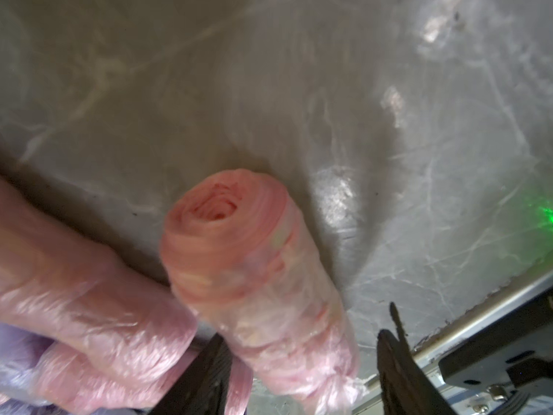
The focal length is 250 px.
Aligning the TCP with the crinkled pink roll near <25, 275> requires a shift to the left.
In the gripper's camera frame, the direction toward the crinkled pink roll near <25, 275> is up.
